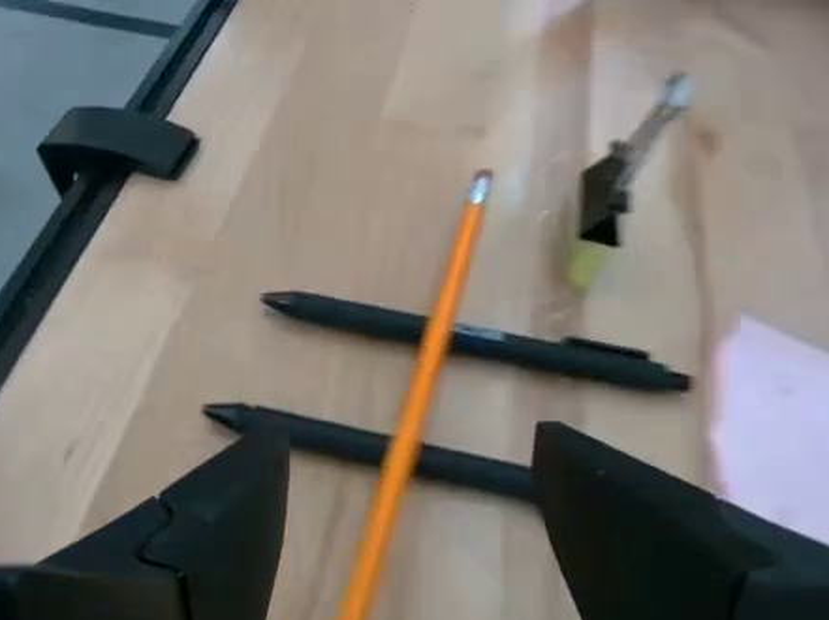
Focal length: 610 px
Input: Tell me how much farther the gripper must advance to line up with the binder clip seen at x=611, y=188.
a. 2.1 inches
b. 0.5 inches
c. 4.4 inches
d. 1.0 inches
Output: c
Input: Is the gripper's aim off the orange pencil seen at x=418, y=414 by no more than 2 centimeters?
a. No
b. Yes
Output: a
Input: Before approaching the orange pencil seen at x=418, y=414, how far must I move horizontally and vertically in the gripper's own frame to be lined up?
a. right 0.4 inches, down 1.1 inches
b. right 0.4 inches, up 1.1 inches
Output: a
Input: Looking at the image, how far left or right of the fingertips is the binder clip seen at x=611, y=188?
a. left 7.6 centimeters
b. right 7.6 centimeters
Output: b
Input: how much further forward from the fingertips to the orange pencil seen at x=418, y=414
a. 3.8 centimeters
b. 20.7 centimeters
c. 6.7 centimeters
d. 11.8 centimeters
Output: c
